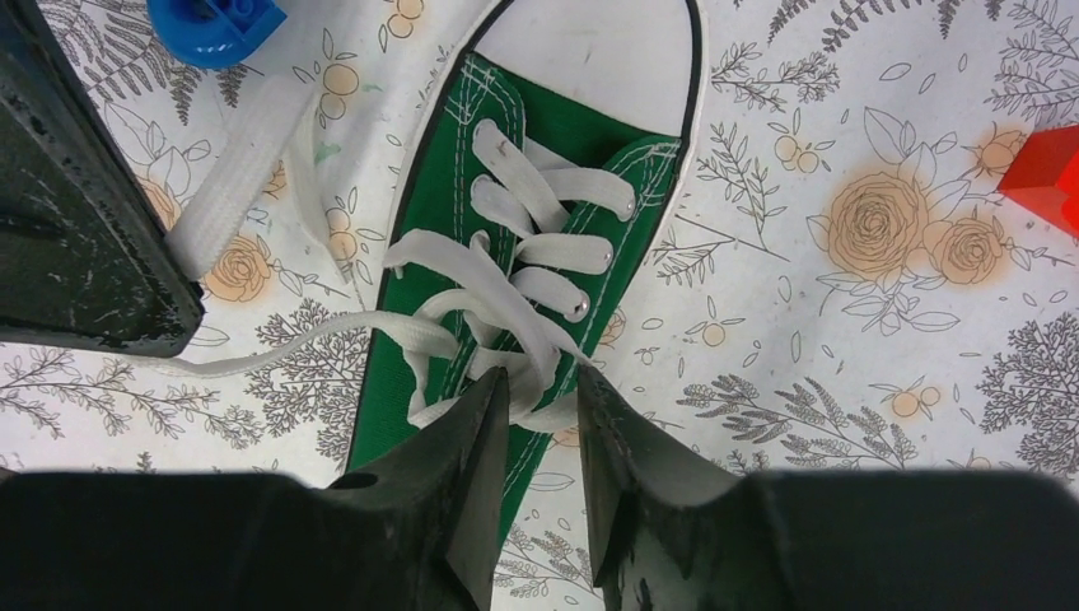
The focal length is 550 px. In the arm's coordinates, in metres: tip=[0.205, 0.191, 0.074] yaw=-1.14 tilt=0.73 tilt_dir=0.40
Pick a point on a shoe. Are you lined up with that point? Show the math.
Shoe: pixel (545, 172)
Spot straight below the gripper: (541, 379)
Offset right in the picture ≈ 0.002 m
Offset up in the picture ≈ 0.056 m
Picture right, in the arm's axes = (cos(yaw), sin(yaw)) = (cos(-1.14), sin(-1.14)) = (0.418, -0.909)
Picture up, in the arm's axes = (-sin(yaw), cos(yaw)) = (0.909, 0.418)
Move = offset right * picture right + offset up * picture up = 0.002 * (0.418, -0.909) + 0.056 * (0.909, 0.418) = (0.052, 0.022) m
Target = tip + move = (0.205, 0.191) + (0.052, 0.022) = (0.257, 0.213) m
Length of the move = sqrt(0.052^2 + 0.022^2) = 0.056 m
Lined up (within 0.02 m)? 0.056 >= 0.02, so no
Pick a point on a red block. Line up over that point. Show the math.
Red block: pixel (1040, 183)
Spot straight below the gripper: (541, 379)
Offset right in the picture ≈ 0.185 m
Offset up in the picture ≈ 0.055 m
Picture right, in the arm's axes = (cos(yaw), sin(yaw)) = (cos(-1.14), sin(-1.14)) = (0.418, -0.909)
Picture up, in the arm's axes = (-sin(yaw), cos(yaw)) = (0.909, 0.418)
Move = offset right * picture right + offset up * picture up = 0.185 * (0.418, -0.909) + 0.055 * (0.909, 0.418) = (0.127, -0.145) m
Target = tip + move = (0.205, 0.191) + (0.127, -0.145) = (0.332, 0.046) m
Length of the move = sqrt(0.127^2 + (-0.145)^2) = 0.193 m
Lined up to begin with (within 0.02 m)? 0.193 >= 0.02, so no
